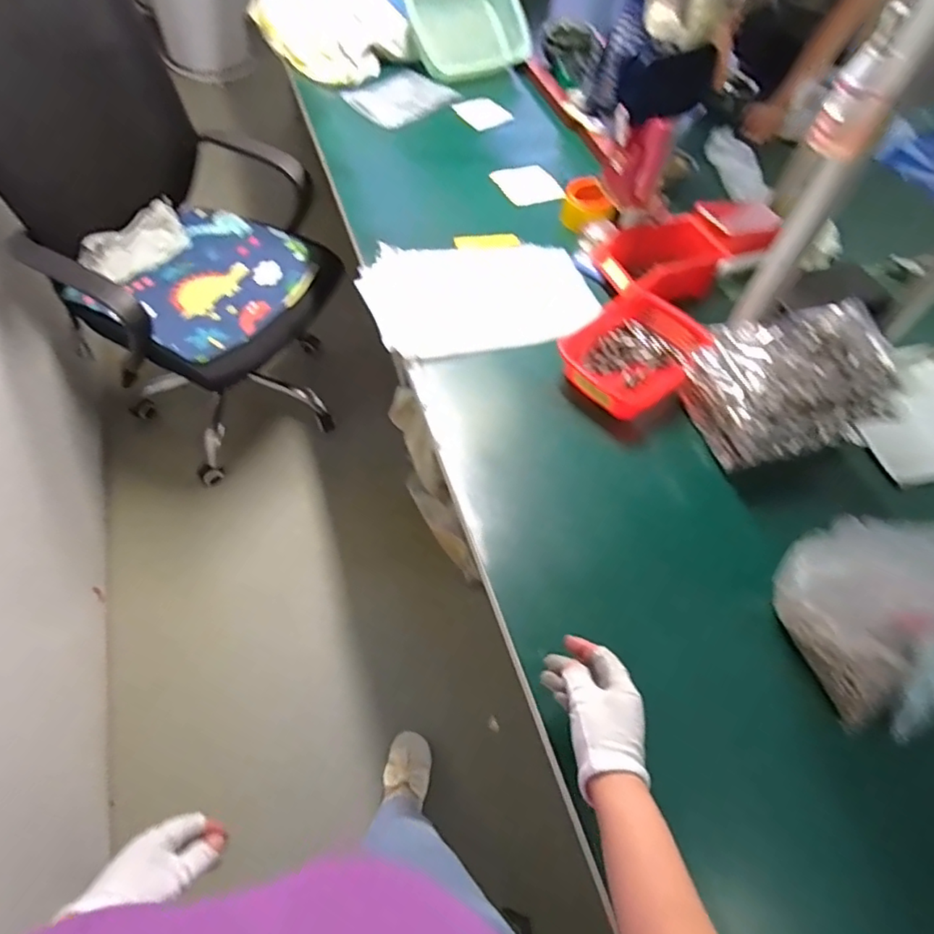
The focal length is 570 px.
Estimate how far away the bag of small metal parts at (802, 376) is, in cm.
77.0
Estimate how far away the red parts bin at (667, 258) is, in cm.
95.6
